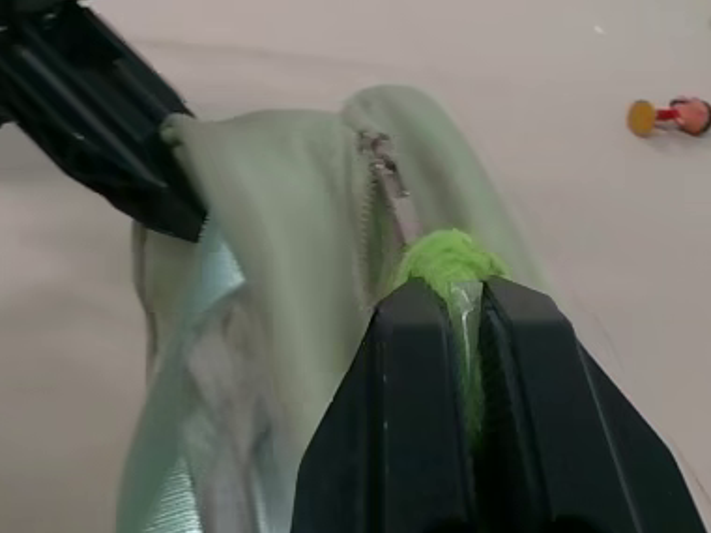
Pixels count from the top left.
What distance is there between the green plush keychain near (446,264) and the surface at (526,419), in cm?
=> 3.2 cm
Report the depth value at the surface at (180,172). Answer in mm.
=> 180 mm
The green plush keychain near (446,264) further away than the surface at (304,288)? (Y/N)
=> N
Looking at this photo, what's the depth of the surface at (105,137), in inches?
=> 6.9 in
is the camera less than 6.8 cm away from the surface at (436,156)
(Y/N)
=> N
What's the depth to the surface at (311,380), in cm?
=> 11.6 cm
